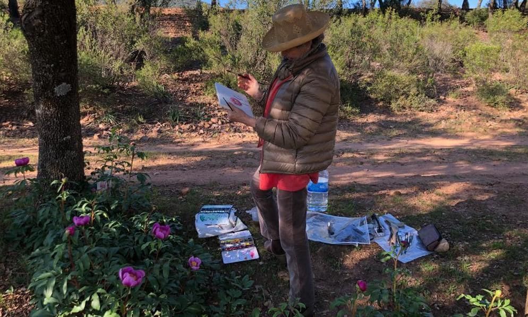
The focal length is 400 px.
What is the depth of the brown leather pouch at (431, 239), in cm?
339.3
